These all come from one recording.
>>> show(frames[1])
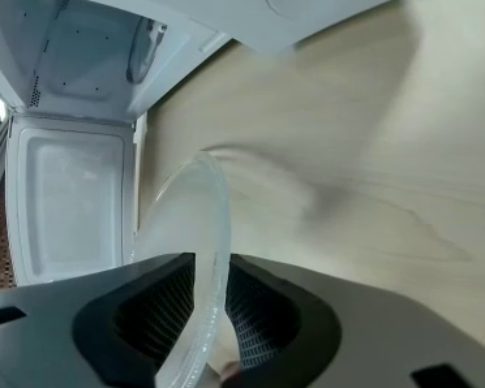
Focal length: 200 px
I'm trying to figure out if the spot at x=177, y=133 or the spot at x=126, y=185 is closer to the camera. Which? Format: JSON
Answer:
{"answer": "spot at x=177, y=133"}
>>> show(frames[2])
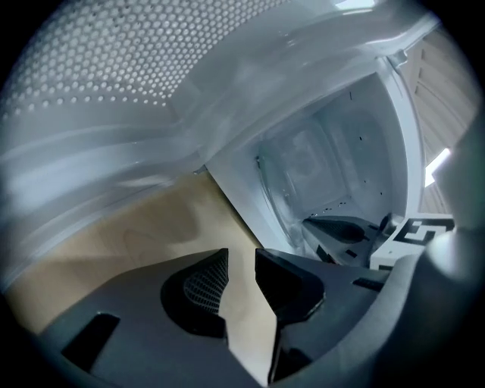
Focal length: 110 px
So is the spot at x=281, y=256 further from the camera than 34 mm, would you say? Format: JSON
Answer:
{"answer": true}
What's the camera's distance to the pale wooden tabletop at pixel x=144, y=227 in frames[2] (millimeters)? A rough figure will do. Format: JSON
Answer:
{"answer_mm": 74}
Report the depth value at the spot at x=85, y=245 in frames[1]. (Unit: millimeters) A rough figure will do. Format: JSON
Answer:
{"answer_mm": 316}
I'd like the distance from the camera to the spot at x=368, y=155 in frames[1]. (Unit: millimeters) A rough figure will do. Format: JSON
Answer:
{"answer_mm": 95}
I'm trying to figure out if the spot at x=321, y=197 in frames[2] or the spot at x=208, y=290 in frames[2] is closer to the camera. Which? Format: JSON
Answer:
{"answer": "spot at x=208, y=290 in frames[2]"}
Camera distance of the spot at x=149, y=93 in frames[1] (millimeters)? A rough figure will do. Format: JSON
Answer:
{"answer_mm": 216}
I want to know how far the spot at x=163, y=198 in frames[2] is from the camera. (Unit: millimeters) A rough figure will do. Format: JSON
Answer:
{"answer_mm": 98}
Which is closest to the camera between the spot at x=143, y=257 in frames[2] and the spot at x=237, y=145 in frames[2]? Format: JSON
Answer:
{"answer": "spot at x=143, y=257 in frames[2]"}
